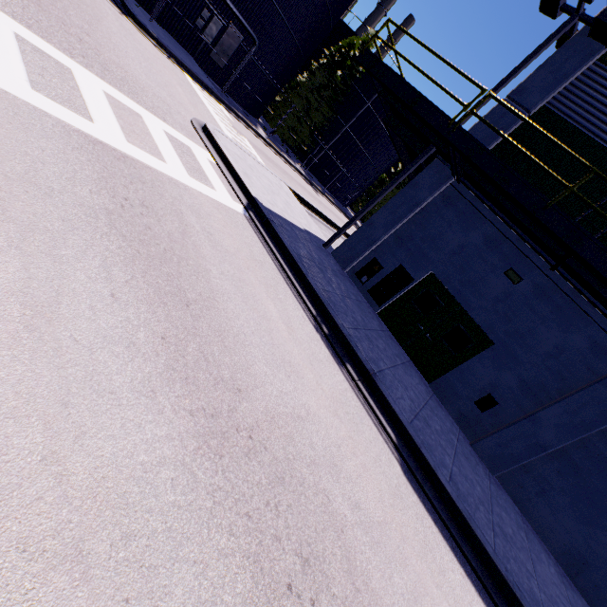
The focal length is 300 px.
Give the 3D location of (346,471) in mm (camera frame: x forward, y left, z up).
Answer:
(4211, -599, -2336)

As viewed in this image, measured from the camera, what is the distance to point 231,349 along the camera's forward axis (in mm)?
4047

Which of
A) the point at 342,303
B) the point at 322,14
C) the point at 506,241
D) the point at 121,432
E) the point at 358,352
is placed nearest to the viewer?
the point at 121,432

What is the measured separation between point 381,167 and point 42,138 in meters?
41.0

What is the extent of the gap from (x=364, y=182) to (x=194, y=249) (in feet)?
129

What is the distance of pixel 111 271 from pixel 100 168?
7.04 ft

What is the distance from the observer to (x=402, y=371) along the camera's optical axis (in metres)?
8.80

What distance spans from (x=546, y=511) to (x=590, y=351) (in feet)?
14.9

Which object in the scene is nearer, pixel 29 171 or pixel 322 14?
pixel 29 171

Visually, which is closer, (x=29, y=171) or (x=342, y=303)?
(x=29, y=171)

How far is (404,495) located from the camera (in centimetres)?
496

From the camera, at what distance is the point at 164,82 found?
10.8m

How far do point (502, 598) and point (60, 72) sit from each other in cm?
1184

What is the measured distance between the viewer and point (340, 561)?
316 centimetres

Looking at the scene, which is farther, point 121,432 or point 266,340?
point 266,340

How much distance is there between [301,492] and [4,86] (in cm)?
635

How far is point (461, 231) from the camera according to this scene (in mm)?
10031

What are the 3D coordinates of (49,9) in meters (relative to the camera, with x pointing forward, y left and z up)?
(6.99, 5.84, 6.76)

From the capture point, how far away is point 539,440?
8.38 m

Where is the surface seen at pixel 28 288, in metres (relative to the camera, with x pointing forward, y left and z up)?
(2.55, 2.31, 0.12)

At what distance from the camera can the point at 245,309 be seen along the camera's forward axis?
4957 millimetres

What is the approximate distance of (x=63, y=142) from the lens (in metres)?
4.18

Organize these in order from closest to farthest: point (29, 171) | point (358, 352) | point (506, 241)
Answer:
point (29, 171), point (358, 352), point (506, 241)
